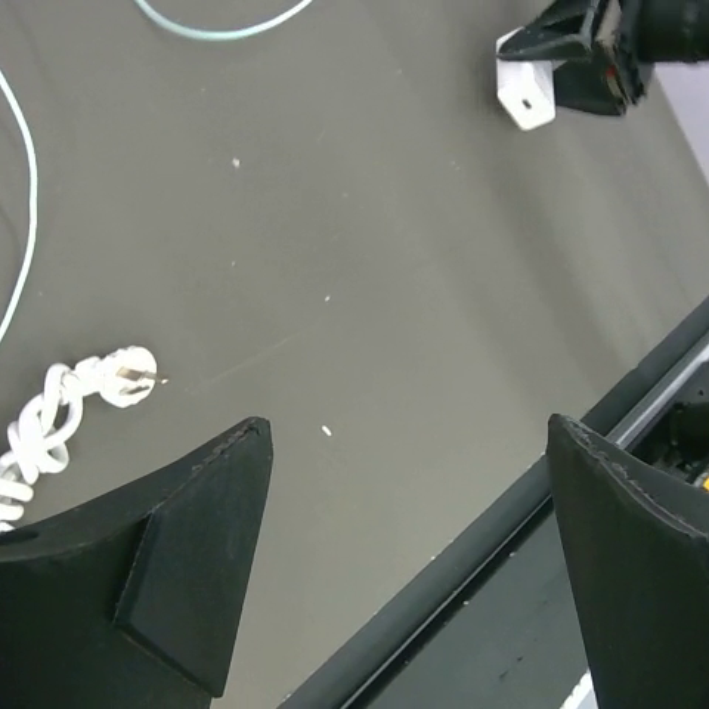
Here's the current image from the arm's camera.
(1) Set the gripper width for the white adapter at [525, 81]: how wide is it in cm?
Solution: 4.7
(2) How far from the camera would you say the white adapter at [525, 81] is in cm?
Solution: 45.0
